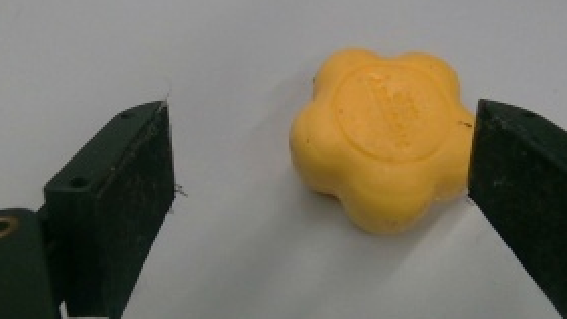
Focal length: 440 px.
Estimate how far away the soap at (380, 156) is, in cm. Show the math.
Physical size ≈ 6.0 cm
Edge pixels: (375, 233), (387, 58)
Apparent size = sqrt((387 - 375)^2 + (233 - 58)^2) = 175 px
Depth = focal length * physical size / apparent size = 440 * 6.0 / 175 = 15.1 cm
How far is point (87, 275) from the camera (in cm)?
6.8
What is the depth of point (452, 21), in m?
0.210
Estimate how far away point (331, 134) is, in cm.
13.9
